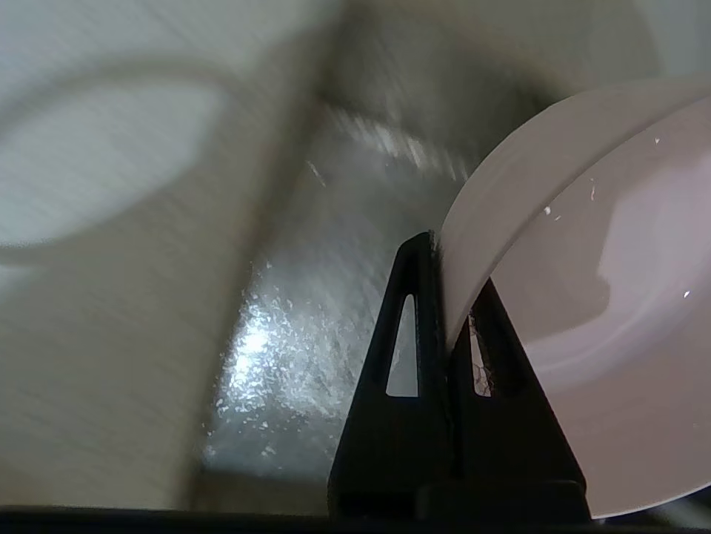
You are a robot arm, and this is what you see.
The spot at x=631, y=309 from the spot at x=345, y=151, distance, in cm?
29.3
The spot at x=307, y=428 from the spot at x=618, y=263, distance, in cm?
34.9
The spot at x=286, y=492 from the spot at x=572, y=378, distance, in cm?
35.5
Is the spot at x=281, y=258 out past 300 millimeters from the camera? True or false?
true
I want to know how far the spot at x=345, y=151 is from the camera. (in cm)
40.9
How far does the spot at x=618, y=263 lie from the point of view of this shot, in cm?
15.4
